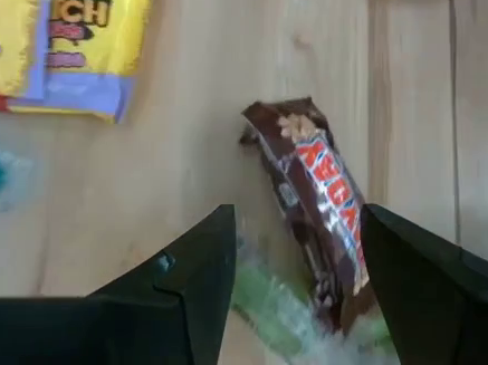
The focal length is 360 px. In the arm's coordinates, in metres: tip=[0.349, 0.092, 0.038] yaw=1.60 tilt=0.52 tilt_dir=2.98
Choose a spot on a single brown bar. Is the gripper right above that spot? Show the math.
Single brown bar: at (323, 218)
Going straight down, the gripper lands at: (292, 222)
Error right in the picture ≈ 0.011 m
Error up in the picture ≈ 0.002 m
Picture right, in the arm's axes = (cos(yaw), sin(yaw)) = (cos(1.60), sin(1.60)) = (-0.029, 1.000)
Picture up, in the arm's axes = (-sin(yaw), cos(yaw)) = (-1.000, -0.029)
Move = error right * picture right + error up * picture up = 0.011 * (-0.029, 1.000) + 0.002 * (-1.000, -0.029) = (-0.002, 0.011) m
Goal = tip + move = (0.349, 0.092) + (-0.002, 0.011) = (0.347, 0.103) m
Distance to move = sqrt((-0.002)^2 + 0.011^2) = 0.011 m
Lined up (within 0.02 m)? 0.011 < 0.02, so yes
